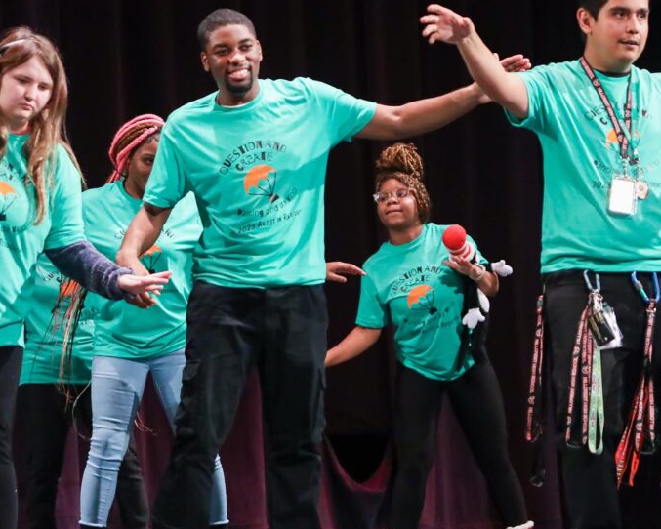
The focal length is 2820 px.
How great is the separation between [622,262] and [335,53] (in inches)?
233

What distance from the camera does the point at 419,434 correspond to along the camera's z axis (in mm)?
9410

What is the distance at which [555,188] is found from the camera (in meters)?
6.67

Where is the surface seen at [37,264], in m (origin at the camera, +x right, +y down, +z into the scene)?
(-0.98, 0.00, 9.42)

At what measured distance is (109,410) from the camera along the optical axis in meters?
8.59

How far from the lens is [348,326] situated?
12.1 meters

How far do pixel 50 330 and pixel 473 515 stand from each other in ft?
10.5

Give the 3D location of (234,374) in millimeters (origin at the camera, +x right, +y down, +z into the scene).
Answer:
(-227, 260, 6685)

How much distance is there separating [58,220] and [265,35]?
207 inches

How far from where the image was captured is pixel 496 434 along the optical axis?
30.8 feet

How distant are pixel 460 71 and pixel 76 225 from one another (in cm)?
575

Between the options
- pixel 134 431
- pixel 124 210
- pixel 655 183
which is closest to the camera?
pixel 655 183

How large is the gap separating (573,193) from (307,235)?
2.29ft

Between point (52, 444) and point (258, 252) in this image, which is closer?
point (258, 252)

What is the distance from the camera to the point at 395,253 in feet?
32.5

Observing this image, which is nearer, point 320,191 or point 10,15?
point 320,191

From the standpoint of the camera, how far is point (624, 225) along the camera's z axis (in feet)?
21.3

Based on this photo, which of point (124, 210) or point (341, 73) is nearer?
point (124, 210)

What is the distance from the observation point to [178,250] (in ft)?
29.3

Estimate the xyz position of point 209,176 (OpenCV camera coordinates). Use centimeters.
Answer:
(-29, -21, 681)

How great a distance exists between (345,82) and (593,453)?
6121mm

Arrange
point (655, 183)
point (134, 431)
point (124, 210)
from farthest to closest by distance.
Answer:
1. point (134, 431)
2. point (124, 210)
3. point (655, 183)

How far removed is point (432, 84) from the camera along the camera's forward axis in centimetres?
1255
